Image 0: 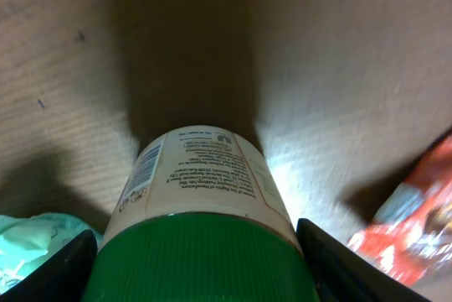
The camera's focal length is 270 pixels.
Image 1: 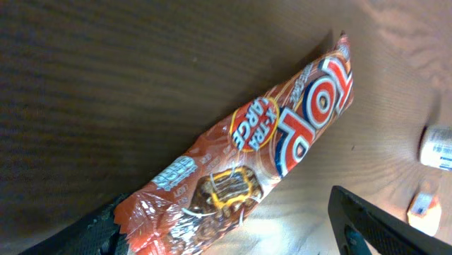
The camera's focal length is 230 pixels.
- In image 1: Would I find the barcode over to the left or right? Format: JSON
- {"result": "right"}
